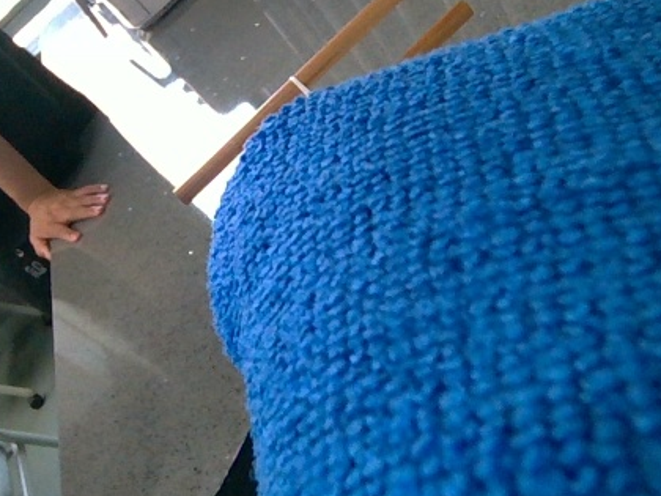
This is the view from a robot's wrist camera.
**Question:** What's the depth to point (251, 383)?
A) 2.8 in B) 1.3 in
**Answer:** A

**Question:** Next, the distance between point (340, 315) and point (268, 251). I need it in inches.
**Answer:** 0.5 in

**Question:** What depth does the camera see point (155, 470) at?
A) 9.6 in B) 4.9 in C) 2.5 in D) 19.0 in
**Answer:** D

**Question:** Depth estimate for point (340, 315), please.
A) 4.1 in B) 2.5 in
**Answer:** B

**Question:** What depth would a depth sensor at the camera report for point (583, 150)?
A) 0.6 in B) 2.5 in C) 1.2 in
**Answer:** B

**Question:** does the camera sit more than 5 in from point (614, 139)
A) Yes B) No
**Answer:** B

